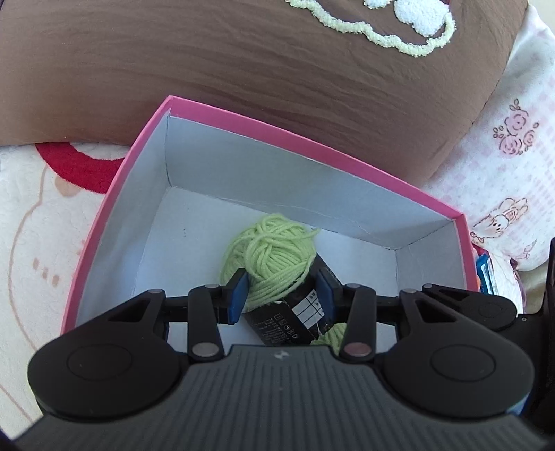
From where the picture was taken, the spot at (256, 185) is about 8.5 inches away.
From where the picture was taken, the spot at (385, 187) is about 7.8 inches away.
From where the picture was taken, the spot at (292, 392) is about 1.9 inches away.
